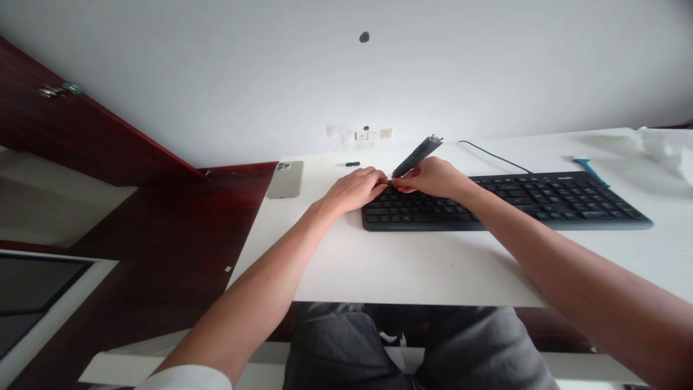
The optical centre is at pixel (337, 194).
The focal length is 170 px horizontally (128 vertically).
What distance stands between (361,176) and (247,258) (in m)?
0.285

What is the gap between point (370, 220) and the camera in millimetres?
306

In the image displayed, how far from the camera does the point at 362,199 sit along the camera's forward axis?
29.5 centimetres

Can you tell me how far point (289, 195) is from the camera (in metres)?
0.396

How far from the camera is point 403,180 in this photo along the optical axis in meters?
0.295

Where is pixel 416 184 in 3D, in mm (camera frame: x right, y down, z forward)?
(129, -21, 273)

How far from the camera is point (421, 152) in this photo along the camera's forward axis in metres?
0.258

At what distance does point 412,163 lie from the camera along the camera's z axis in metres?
0.278

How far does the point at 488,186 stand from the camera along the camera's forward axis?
319 mm

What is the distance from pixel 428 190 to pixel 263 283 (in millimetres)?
290

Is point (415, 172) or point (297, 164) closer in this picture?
point (415, 172)

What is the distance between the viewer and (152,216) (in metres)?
1.395

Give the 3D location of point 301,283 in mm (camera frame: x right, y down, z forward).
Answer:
(-54, 178, 253)

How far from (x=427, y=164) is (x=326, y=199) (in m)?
0.184

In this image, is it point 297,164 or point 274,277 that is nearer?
point 274,277

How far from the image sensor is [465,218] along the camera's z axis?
28.7 cm

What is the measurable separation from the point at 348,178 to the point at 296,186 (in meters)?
0.159

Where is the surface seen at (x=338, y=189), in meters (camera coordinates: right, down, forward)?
(0.003, -0.010, 0.295)

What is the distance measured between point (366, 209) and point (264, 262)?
0.199 metres

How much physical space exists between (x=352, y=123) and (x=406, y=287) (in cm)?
127.6

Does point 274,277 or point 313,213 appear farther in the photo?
point 313,213

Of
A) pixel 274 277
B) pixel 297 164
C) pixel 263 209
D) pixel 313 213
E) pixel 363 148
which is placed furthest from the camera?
pixel 363 148

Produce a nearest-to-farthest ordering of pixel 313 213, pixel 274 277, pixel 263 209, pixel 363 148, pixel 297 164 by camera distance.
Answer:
pixel 274 277, pixel 313 213, pixel 263 209, pixel 297 164, pixel 363 148
